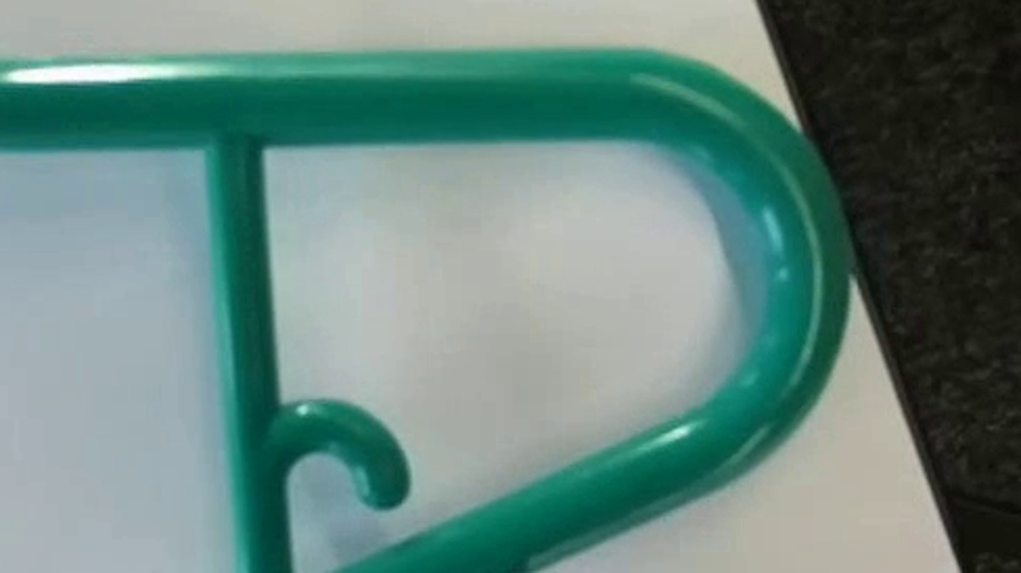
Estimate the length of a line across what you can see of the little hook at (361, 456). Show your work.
Physical size ≈ 1.6 cm
Opposite edges: (272, 421), (412, 477)
Apparent size = √((412 − 272)² + (477 − 421)²) = 151 px
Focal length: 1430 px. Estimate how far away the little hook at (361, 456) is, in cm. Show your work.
Distance from the camera = focal length × physical size / apparent size = 1430 × 1.6 / 151 = 15.2 cm
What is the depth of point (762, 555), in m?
0.156
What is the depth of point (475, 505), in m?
0.154
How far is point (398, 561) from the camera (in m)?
0.154
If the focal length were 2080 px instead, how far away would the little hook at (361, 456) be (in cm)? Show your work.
Distance from the camera = focal length × physical size / apparent size = 2080 × 1.6 / 151 = 22.0 cm
